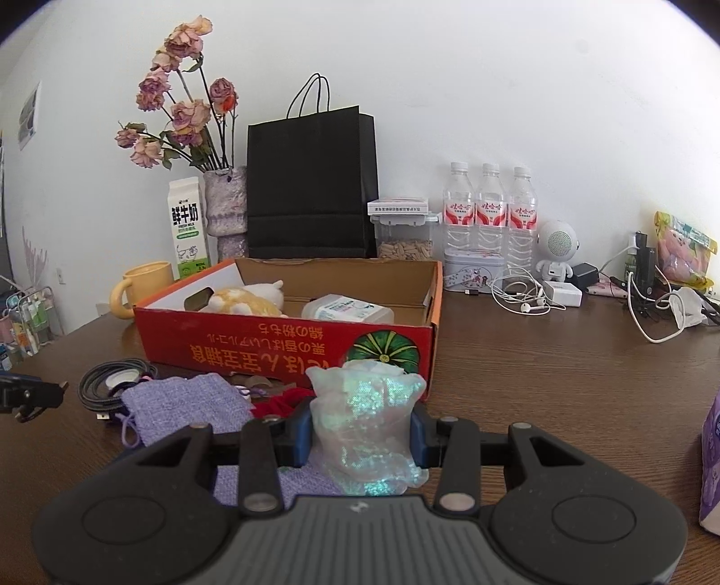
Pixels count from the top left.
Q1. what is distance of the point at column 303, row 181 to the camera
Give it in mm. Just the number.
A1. 579

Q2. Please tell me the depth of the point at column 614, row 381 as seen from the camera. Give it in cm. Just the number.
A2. 27.5

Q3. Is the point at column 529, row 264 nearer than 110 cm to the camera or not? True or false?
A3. True

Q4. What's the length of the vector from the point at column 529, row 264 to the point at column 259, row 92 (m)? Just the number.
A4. 0.707

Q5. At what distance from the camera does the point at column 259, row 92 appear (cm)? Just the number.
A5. 62.0

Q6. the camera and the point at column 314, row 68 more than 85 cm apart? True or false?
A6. False

